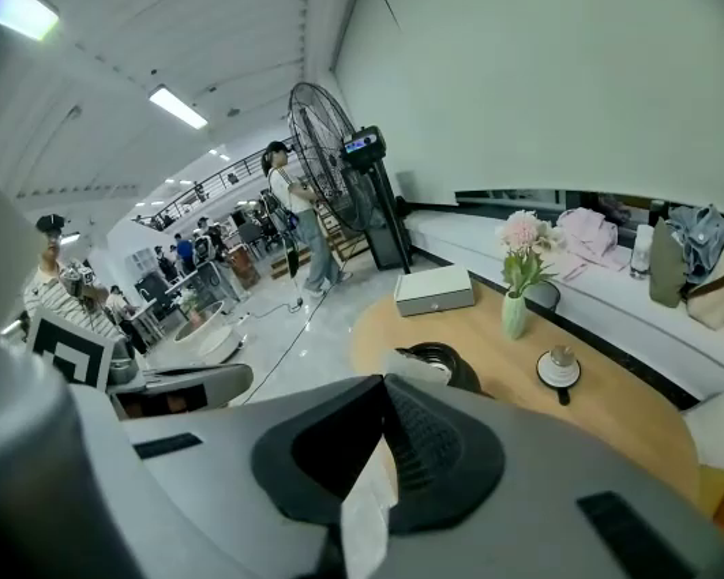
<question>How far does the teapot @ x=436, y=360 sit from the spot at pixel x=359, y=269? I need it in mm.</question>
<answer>2175 millimeters</answer>
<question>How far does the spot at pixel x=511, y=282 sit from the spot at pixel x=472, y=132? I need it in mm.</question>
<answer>1077 millimeters</answer>
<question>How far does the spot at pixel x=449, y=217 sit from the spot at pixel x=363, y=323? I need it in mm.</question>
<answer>1352 millimeters</answer>
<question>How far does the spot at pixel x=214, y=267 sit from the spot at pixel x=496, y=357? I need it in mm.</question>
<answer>3622 millimeters</answer>
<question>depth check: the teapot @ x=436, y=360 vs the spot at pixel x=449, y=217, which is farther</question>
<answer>the spot at pixel x=449, y=217</answer>
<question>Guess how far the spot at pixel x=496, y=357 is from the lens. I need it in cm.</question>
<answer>40.3 centimeters</answer>
